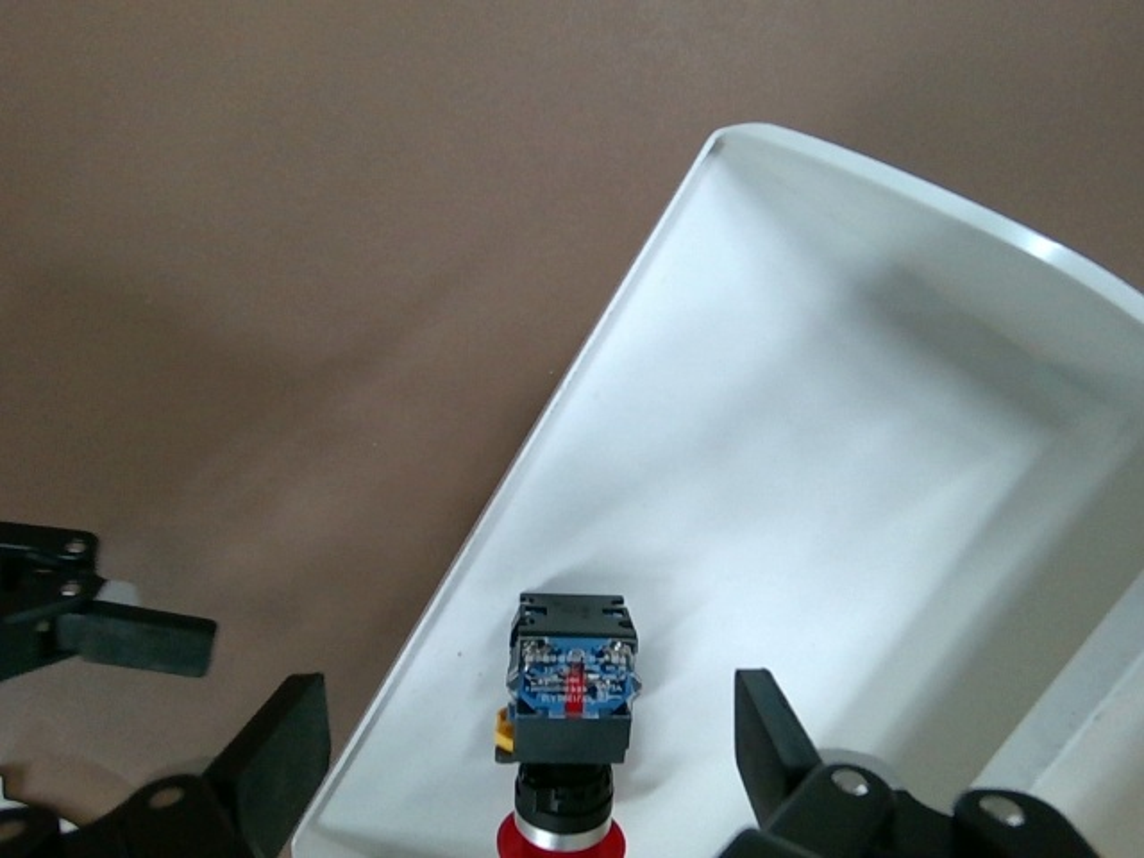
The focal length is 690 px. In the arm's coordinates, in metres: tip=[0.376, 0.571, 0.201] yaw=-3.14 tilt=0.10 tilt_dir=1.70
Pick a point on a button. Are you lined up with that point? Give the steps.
Button: at (571, 706)
Where the gripper would land: (533, 636)
Offset right in the image ≈ 0.010 m
Offset up in the image ≈ -0.018 m
Image right, in the arm's axes = (cos(yaw), sin(yaw)) = (cos(-3.14), sin(-3.14)) = (-1.000, -0.002)
Image up, in the arm's axes = (-sin(yaw), cos(yaw)) = (0.002, -1.000)
Move = offset right × image right + offset up × image up = 0.010 × (-1.000, -0.002) + (-0.018) × (0.002, -1.000) = (-0.010, 0.018) m
Goal = tip + move = (0.376, 0.571) + (-0.010, 0.018) = (0.366, 0.589) m
Length of the move = √((-0.010)² + 0.018²) = 0.021 m
Lined up (within 0.02 m)? 0.021 ≥ 0.02, so no
